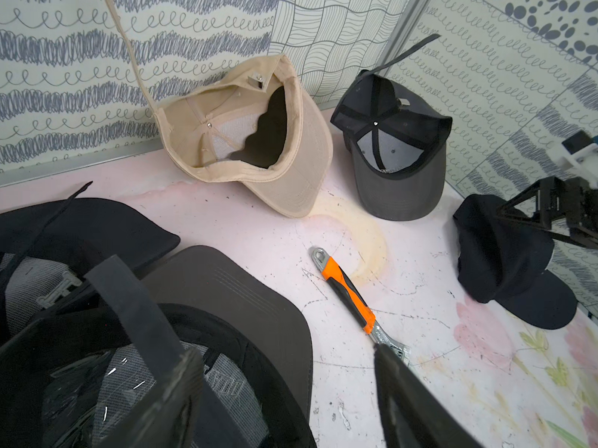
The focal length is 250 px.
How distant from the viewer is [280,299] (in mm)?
310

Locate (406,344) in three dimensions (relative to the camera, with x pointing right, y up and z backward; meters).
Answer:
(0.141, -0.149, -0.343)

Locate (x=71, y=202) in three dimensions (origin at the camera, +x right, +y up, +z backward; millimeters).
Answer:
(-259, 23, -274)

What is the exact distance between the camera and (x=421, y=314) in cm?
38.0

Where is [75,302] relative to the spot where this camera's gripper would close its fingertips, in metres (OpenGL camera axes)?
(-0.155, -0.005, -0.077)

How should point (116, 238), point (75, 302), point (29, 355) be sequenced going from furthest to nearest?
point (116, 238) → point (75, 302) → point (29, 355)

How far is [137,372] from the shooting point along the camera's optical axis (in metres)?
0.208

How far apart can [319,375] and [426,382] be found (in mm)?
145

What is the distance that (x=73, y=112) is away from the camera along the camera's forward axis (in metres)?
0.299

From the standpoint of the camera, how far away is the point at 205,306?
25.5 centimetres

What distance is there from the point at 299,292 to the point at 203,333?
5.24 inches

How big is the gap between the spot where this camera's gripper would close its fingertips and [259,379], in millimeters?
155

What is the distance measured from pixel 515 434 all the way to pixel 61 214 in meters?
0.588

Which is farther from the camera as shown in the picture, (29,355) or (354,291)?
(354,291)

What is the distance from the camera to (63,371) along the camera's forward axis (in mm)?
175

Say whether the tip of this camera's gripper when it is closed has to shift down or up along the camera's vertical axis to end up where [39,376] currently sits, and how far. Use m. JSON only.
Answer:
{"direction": "down", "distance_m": 0.045}

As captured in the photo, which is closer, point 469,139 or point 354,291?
point 354,291

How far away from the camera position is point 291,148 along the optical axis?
392mm

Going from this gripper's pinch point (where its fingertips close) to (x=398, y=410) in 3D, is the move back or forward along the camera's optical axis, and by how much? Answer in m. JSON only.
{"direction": "back", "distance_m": 0.017}

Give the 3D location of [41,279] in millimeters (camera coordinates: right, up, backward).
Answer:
(-237, -47, -222)

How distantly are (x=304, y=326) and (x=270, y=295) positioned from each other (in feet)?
0.170

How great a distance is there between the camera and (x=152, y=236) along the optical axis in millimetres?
280

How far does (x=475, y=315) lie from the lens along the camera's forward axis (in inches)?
16.31

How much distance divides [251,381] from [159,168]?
29.3cm

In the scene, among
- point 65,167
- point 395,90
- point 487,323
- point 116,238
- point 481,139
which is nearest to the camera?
point 116,238

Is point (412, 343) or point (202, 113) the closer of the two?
point (412, 343)

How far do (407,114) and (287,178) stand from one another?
289mm
